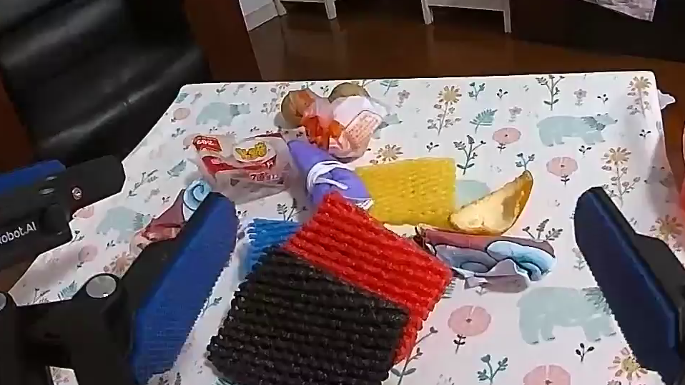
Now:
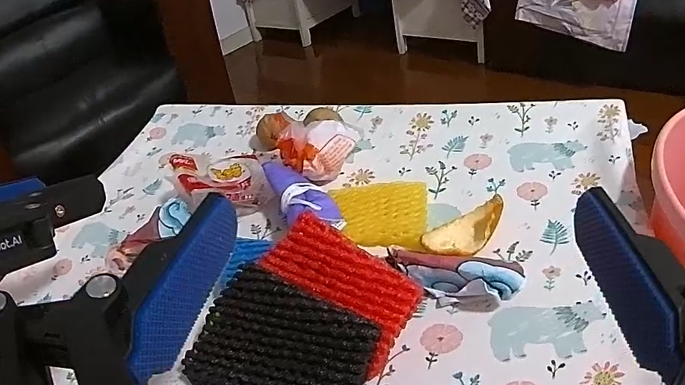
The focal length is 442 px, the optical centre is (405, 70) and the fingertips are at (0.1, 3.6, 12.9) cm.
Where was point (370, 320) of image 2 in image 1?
[397, 304]
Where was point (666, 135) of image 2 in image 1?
out of view
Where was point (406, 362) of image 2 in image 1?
[433, 345]
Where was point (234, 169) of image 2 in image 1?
[259, 148]
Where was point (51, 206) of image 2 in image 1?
[66, 189]
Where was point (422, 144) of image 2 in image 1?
[449, 118]
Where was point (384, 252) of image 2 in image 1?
[412, 232]
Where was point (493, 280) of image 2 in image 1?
[523, 260]
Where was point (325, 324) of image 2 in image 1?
[351, 309]
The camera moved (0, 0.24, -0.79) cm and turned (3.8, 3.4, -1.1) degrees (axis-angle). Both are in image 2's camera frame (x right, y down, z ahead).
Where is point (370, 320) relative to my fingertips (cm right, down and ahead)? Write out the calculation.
Match in image 1: (397, 304)
Lens distortion: too large to triangulate
Depth by eye ≈ 17.8 cm
Right of the camera ≈ -1.6 cm
Down from the camera ≈ 11.4 cm
Offset = (right, down, depth) − fingertips = (-1.6, 11.4, 17.8) − (0.1, 3.6, 12.9) = (-1.7, 7.8, 4.9) cm
Between the fingers? no
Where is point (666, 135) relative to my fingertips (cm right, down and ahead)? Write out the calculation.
Match in image 1: out of view, so can't triangulate
Depth by eye ≈ 28.6 cm
Right of the camera ≈ 19.4 cm
Down from the camera ≈ 4.8 cm
Offset = (right, down, depth) − fingertips = (19.4, 4.8, 28.6) − (0.1, 3.6, 12.9) = (19.3, 1.2, 15.7) cm
Between the fingers? no
